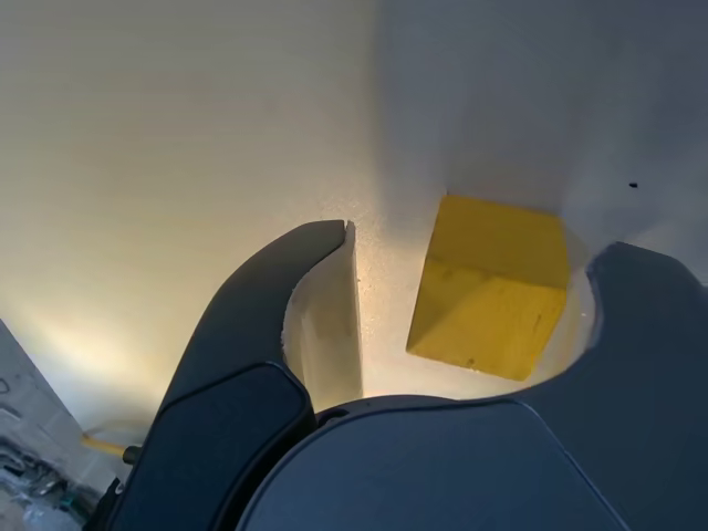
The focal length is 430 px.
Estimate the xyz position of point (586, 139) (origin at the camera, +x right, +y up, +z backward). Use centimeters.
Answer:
(7.0, 3.7, -12.7)

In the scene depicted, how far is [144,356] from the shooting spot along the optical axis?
26.9 cm

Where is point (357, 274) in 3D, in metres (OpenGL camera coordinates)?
(0.003, -0.004, -0.184)

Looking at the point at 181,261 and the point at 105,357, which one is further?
the point at 105,357

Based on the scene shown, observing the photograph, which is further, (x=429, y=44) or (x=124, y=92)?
(x=124, y=92)

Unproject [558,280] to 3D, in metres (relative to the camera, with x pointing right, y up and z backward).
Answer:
(0.053, -0.004, -0.110)

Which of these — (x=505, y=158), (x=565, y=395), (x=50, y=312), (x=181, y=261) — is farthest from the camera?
(x=50, y=312)

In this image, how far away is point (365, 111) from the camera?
14.0cm

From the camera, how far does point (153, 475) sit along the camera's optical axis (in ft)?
0.199

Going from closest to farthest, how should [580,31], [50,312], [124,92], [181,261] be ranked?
[580,31], [124,92], [181,261], [50,312]

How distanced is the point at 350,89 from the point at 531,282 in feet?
0.267

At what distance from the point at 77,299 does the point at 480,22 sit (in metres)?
0.253

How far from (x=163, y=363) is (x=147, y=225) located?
0.351 ft

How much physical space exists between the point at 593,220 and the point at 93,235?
0.221 metres

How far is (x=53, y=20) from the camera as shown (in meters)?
0.152

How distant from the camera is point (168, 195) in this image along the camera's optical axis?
0.185 meters

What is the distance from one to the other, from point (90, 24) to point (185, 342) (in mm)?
162

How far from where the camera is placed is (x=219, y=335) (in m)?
0.080

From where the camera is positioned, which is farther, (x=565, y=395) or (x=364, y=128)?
(x=364, y=128)

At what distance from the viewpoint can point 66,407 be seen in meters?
0.351

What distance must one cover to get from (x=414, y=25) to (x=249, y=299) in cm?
9.1

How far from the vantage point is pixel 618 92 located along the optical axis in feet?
0.386

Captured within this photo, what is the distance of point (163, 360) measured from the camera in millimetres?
266
